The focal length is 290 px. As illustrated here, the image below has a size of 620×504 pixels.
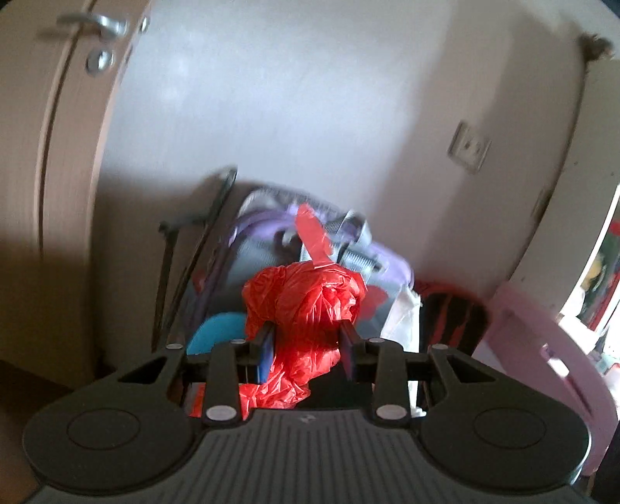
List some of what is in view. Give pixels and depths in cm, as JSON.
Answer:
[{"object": "crumpled red plastic bag", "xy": [306, 306], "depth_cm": 13.8}]

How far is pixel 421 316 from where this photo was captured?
57.0cm

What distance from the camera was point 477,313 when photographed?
0.590 metres

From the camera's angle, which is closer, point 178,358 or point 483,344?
point 178,358

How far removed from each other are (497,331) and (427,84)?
0.588 m

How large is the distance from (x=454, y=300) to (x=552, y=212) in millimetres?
354

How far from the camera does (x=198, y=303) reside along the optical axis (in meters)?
0.437

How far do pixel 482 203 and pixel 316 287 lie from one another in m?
0.586

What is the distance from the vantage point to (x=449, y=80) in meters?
0.457

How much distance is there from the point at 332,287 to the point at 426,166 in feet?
1.611

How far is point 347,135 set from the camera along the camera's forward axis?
0.508 m

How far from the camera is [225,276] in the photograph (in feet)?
1.252

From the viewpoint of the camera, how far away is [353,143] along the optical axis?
1.685 ft

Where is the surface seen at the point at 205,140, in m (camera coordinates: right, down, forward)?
(-0.194, -0.227, 0.504)

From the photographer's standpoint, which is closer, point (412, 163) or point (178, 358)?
point (178, 358)

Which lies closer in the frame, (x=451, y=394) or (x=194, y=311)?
(x=451, y=394)

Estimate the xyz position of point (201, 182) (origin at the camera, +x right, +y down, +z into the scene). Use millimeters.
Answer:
(-207, -152, 535)

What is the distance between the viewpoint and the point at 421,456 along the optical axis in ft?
0.150
